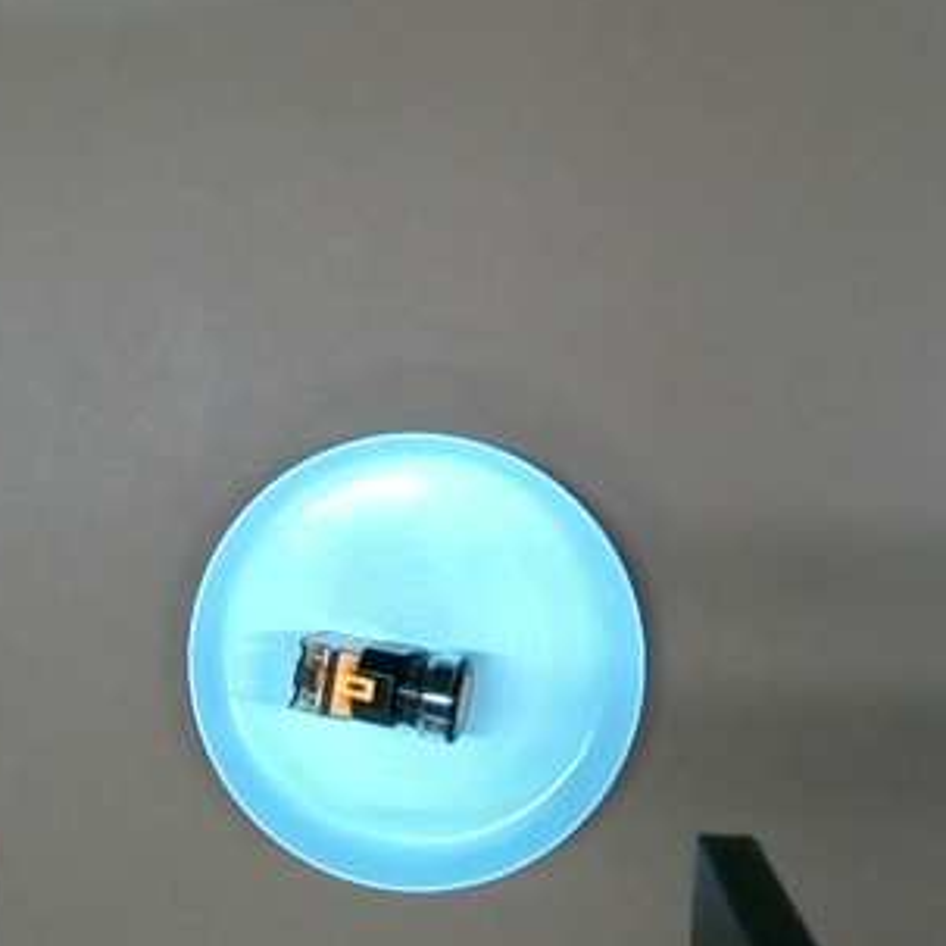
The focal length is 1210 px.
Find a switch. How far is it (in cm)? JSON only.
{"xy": [382, 688], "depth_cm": 47.2}
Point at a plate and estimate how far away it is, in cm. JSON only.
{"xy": [494, 541], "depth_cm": 50.1}
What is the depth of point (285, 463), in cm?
51.9
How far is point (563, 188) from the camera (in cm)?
51.1
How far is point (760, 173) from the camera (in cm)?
50.3
